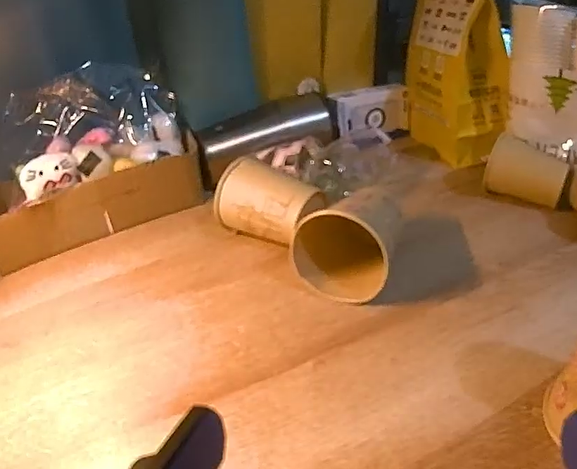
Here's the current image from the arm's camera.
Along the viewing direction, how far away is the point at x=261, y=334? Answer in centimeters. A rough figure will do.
30 centimeters
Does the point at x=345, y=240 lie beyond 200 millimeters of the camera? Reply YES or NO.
YES
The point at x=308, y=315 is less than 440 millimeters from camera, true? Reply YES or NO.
YES
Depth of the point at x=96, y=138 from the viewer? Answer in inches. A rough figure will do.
17 inches
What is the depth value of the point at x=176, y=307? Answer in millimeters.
333 millimeters
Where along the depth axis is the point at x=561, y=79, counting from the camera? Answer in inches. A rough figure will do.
14 inches
